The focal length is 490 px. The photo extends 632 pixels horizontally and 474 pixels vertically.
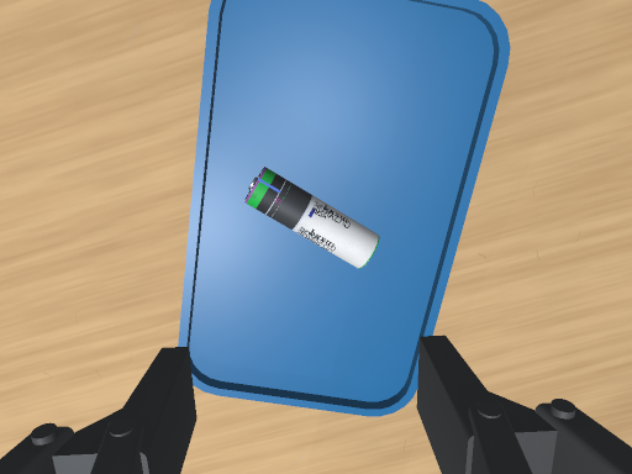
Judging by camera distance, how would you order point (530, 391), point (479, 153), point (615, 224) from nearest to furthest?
point (479, 153)
point (615, 224)
point (530, 391)

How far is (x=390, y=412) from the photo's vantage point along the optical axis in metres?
0.297

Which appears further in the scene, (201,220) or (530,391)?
(530,391)

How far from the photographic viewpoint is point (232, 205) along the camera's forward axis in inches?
10.33

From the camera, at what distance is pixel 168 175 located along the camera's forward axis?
260 mm

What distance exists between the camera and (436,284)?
0.272 meters

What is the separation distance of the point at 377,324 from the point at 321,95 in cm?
13.3

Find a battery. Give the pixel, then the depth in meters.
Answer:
(311, 217), 0.243 meters

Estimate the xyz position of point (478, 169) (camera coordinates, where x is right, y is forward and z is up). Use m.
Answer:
(0.083, 0.249, 0.034)

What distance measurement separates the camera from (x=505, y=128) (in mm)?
253

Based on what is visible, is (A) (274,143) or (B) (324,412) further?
(B) (324,412)

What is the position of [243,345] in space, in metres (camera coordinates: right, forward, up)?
(-0.043, 0.290, -0.064)

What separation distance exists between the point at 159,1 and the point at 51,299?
175mm

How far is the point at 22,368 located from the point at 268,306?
157 mm

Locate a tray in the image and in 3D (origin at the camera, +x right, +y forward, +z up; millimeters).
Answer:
(358, 147), at (22, 253, 46)

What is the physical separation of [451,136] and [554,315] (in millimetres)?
127

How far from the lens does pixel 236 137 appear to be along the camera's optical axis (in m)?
0.251

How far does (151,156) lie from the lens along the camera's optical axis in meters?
0.257

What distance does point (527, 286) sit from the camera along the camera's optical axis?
282 millimetres
